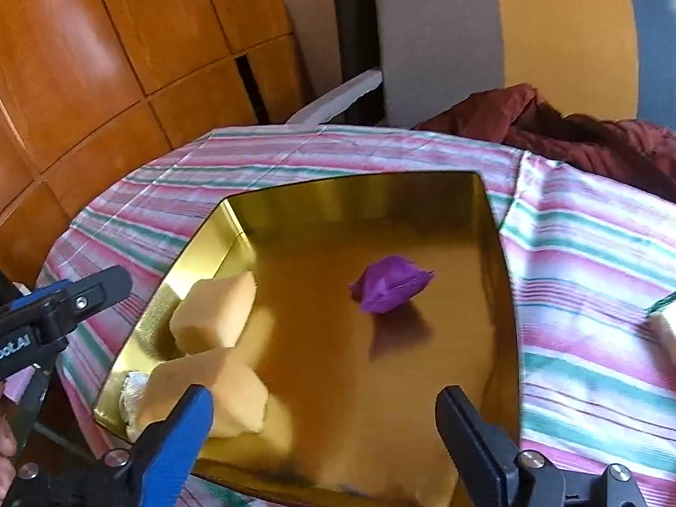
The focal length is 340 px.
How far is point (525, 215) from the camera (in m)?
0.30
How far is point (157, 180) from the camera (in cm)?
65.1
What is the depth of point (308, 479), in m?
0.19
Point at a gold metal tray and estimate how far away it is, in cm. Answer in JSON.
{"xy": [503, 296], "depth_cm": 19.7}
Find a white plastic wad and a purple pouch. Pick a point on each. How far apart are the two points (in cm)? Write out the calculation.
White plastic wad: pixel (132, 389), depth ≈ 22.5 cm
Purple pouch: pixel (389, 285), depth ≈ 23.4 cm
Offset in the image plane ≈ 20.9 cm
Depth offset = 23.4 − 22.5 = 0.9 cm
Distance = √(offset in the image plane² + depth offset²) = √(20.9² + 0.9²) = 20.9 cm
